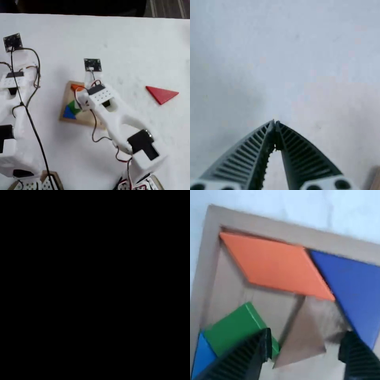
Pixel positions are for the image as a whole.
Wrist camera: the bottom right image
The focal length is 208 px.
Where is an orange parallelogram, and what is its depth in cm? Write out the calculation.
Pixel: (276, 266)
Edge pixels: (272, 287), (282, 242)
Span in the image = sqrt((282 - 272)**2 + (287 - 242)**2) = 46 px
Physical span ~ 2.6 cm
Distance = focal length * physical span / span in the image = 208 * 2.6 / 46 = 11.8 cm
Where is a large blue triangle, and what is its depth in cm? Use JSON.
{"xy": [359, 294], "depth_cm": 11.4}
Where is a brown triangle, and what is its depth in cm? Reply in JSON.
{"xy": [304, 329], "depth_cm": 12.4}
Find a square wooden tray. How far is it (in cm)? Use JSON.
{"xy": [200, 282], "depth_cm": 13.0}
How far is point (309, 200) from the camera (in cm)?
10.9
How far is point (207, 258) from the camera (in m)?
0.126
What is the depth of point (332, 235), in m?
0.110
